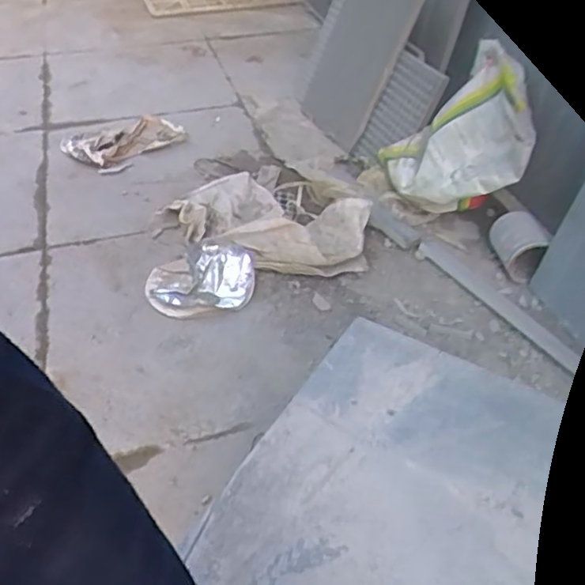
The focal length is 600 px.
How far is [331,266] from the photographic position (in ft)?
3.927

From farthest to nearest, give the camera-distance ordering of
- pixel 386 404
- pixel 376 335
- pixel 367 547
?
pixel 376 335
pixel 386 404
pixel 367 547

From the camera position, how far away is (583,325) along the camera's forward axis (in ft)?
3.465

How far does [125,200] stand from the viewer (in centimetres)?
146.2

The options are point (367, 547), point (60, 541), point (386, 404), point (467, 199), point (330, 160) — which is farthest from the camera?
point (330, 160)

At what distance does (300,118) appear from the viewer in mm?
1623

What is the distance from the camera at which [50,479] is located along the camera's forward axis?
6.67 inches

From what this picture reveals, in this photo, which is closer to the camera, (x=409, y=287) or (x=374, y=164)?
(x=409, y=287)

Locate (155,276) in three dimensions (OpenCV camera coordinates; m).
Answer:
(-0.282, -0.033, 1.243)

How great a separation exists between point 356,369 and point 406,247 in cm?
64.1

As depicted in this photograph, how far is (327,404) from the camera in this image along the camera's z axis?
0.598m

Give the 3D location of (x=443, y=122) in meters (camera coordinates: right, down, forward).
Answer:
(0.314, -0.353, 1.256)

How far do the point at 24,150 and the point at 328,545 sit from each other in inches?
60.24

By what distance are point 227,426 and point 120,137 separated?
3.147 feet

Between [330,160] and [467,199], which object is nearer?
[467,199]

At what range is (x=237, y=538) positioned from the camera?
0.496 meters

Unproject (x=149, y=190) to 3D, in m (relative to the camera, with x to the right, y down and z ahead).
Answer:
(-0.348, -0.249, 1.470)

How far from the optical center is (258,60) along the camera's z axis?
1.865 metres

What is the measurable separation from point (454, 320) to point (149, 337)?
55.6 centimetres

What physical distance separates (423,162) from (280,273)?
1.230 feet

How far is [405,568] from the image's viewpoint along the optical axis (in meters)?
0.479

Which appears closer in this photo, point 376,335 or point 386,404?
point 386,404

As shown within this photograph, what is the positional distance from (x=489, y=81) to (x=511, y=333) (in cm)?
51.1
